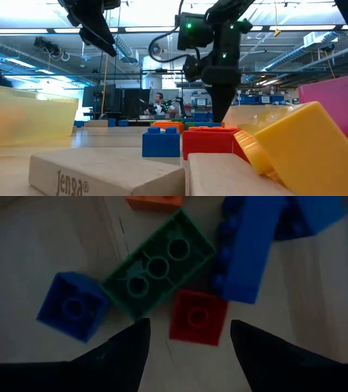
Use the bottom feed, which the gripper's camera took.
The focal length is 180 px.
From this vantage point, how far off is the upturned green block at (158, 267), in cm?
10.5 cm.
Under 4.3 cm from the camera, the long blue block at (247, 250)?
No.
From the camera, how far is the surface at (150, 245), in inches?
3.9 in.
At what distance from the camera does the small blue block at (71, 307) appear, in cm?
10.6 cm.
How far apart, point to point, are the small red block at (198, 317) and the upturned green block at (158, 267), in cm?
3.9 cm.
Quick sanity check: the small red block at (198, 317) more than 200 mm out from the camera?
No.
